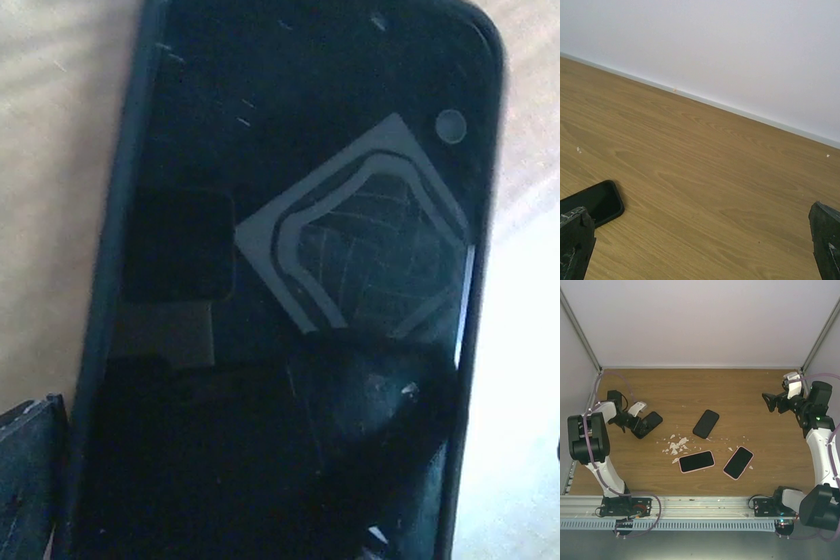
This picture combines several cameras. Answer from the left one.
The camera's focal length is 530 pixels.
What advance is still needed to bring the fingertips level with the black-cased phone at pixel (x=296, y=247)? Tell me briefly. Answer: About 0.026 m along the axis.
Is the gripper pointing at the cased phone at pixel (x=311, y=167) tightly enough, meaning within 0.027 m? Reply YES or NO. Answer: NO
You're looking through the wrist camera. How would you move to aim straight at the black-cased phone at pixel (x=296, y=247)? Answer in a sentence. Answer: Shift it 0.003 m to the left and 0.024 m up.
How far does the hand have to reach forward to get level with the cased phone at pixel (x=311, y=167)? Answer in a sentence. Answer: It's 0.035 m.
